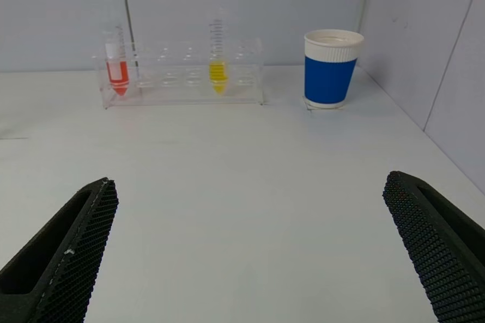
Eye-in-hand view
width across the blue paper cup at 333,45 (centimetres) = 6.3
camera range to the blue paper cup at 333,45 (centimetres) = 44.3
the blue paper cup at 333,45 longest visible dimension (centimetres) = 10.6
